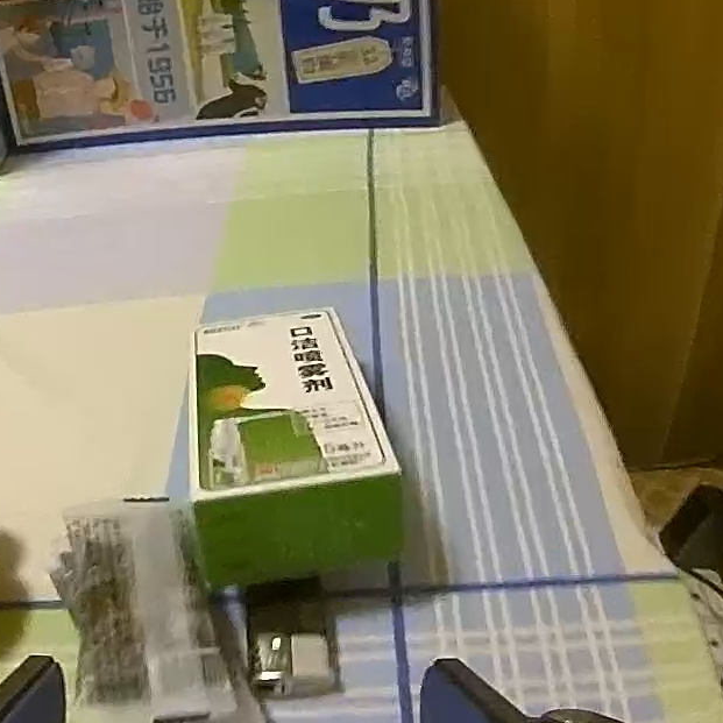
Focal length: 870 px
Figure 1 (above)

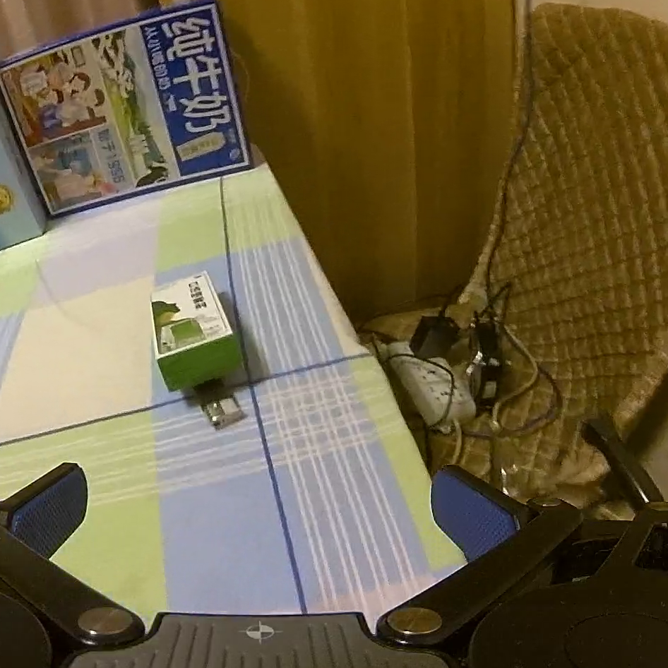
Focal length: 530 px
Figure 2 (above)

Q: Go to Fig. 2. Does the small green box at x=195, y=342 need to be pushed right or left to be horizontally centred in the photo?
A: right
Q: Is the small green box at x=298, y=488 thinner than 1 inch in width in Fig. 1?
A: nope
